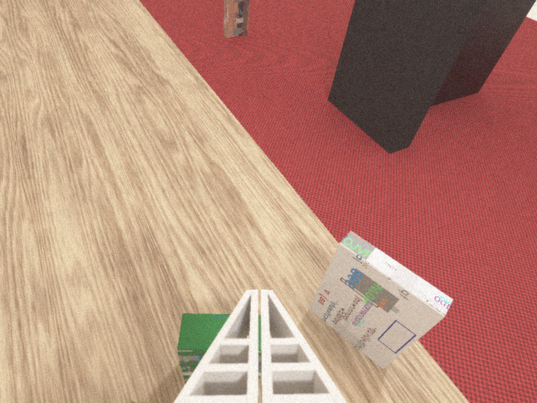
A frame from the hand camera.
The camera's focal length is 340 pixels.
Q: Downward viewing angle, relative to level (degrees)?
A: 47
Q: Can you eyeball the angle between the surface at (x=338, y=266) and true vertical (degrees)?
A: 0
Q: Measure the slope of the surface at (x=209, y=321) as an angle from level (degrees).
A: 0
